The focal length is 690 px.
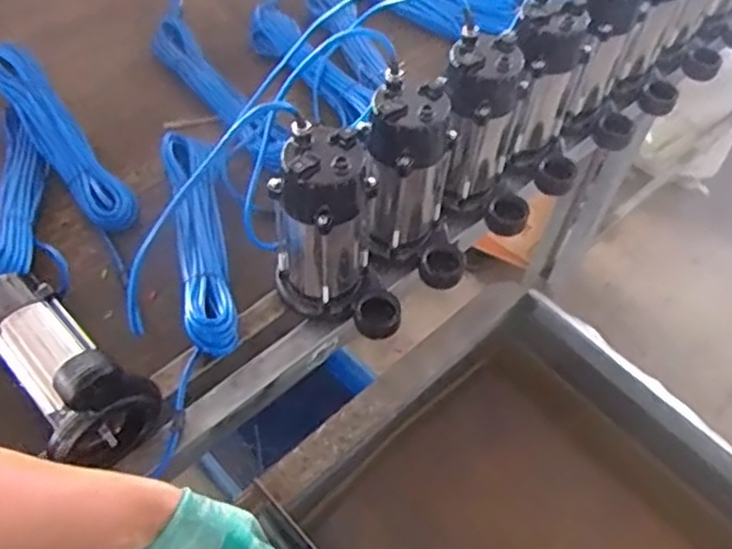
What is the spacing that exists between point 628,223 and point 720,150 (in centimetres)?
31.9

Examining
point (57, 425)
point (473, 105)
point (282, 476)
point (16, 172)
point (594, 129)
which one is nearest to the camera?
point (57, 425)

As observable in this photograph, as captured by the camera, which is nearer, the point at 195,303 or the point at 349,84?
the point at 195,303

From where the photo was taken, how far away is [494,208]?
93.5 centimetres

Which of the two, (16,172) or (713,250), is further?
(713,250)

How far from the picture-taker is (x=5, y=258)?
80.1 cm

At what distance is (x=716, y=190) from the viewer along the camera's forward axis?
2.454 m

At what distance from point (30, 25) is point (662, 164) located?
166.4 cm

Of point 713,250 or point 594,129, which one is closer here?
point 594,129

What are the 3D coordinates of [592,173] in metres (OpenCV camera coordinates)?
(0.461, -0.206, 1.425)

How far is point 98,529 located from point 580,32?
0.763m

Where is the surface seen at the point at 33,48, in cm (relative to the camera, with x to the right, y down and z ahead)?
(-59.6, -40.5, 121.2)

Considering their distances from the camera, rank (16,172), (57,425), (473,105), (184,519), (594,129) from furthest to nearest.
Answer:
(594,129) → (16,172) → (473,105) → (57,425) → (184,519)

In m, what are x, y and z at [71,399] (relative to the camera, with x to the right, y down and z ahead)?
(-0.272, 0.116, 0.627)

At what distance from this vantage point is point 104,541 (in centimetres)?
53.1

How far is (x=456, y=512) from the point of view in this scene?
38.88 inches

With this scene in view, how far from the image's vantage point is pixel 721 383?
1639 mm

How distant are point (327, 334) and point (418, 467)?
1.014 feet

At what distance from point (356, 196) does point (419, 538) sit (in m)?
0.534

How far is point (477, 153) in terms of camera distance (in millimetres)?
900

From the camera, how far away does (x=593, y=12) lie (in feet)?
2.987

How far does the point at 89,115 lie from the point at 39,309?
46.0cm

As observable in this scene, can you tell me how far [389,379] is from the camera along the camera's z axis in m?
0.813
